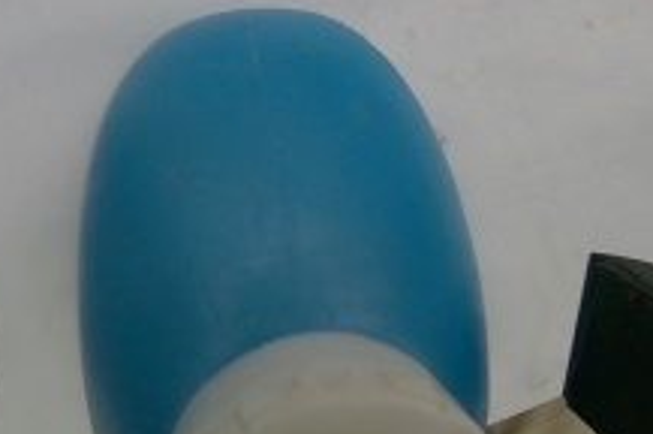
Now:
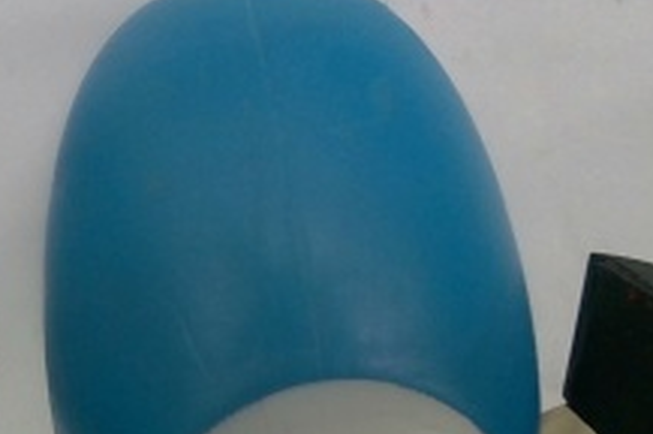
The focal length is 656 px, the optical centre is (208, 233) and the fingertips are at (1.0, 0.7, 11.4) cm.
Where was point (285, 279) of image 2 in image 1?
[280, 252]
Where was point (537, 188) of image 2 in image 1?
[515, 198]
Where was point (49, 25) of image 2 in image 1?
[61, 42]
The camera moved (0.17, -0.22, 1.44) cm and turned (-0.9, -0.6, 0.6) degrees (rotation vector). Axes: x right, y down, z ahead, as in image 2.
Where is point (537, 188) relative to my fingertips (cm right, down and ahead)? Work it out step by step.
In image 1: (515, 198)
Lens distortion: small
Without the rotation = (515, 198) rotated by (0.9, 0.6, -0.6) degrees = (523, 184)
Shift in x = 523 - 537 = -14 px
Pixels from centre = 523 - 208 = 315 px
Depth = (focal length * move right - pixels from centre * move ahead) / shift = (656 * 0.17 - 315 * 1.44) / (-14) = (111.52 - 453.6) / (-14) = -342.08 / (-14) = 24.4 cm
Right of the camera = (x - centre x) * depth / focal length = (537 - 208) * 24.4 / 656 = 12.2 cm
Down from the camera = (y - centre y) * depth / focal length = (188 - 233) * 24.4 / 656 = -1.7 cm
Offset = (right, down, depth) - fingertips = (12.2, -1.7, 24.4) - (1.0, 0.7, 11.4) = (11.2, -2.4, 13.0) cm
If I closed now, would that point be between the fingertips? no
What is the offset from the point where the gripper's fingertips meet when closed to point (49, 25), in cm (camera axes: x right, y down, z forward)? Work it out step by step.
In image 1: (61, 42)
Lens distortion: small
Without the rotation = (61, 42) rotated by (0.9, 0.6, -0.6) degrees = (65, 33)
Shift in x = 65 - 49 = 16 px
Pixels from centre = 65 - 208 = -143 px
Depth = (focal length * move right - pixels from centre * move ahead) / shift = (656 * 0.17 - (-143) * 1.44) / 16 = (111.52 - (-205.92)) / 16 = 317.44 / 16 = 19.8 cm
Right of the camera = (x - centre x) * depth / focal length = (49 - 208) * 19.8 / 656 = -4.8 cm
Down from the camera = (y - centre y) * depth / focal length = (25 - 233) * 19.8 / 656 = -6.3 cm
Offset = (right, down, depth) - fingertips = (-4.8, -6.3, 19.8) - (1.0, 0.7, 11.4) = (-5.8, -7.0, 8.4) cm
If I closed now, would that point be between the fingertips? no
